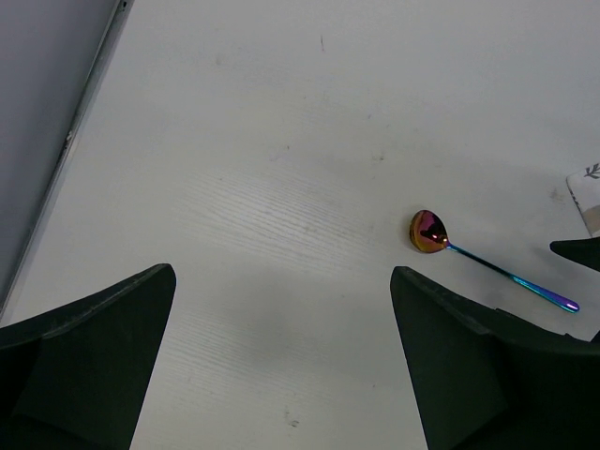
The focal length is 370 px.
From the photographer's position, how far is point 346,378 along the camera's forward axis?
357 millimetres

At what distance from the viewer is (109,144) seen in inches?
14.06

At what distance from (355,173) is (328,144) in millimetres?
40

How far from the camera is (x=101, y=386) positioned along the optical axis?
9.5 centimetres

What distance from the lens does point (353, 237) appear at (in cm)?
36.6

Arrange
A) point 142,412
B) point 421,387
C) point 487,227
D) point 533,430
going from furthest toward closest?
point 487,227 > point 142,412 > point 421,387 > point 533,430

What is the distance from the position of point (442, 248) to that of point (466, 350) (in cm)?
29.6

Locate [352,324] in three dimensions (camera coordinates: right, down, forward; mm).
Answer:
(56, 93, 361)

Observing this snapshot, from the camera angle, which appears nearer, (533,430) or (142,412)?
(533,430)

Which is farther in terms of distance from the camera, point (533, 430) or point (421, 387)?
point (421, 387)

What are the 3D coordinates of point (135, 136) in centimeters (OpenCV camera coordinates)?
(-15.9, -9.3, 35.9)

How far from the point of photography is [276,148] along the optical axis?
14.45 inches

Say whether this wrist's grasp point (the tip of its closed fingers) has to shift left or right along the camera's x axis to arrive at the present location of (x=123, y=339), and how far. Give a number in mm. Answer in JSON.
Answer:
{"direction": "left", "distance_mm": 45}

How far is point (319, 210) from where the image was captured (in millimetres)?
366

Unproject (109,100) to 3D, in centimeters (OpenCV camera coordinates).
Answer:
(-18.5, -12.9, 36.0)

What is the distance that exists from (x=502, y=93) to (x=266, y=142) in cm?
25.7

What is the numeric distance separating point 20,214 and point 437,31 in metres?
0.466

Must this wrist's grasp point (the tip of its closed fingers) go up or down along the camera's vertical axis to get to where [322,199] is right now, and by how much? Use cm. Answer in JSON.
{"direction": "up", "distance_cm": 4.8}

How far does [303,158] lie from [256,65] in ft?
0.354

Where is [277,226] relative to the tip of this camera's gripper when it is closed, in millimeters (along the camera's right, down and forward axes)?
(-13, -21, 213)

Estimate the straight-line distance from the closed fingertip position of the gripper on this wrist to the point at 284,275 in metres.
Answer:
0.212

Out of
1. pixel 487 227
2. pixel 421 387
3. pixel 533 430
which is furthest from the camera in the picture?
pixel 487 227

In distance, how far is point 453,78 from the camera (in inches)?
15.12

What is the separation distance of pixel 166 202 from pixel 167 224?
0.022m

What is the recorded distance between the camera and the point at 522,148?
384 millimetres

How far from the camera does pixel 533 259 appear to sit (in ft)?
1.236
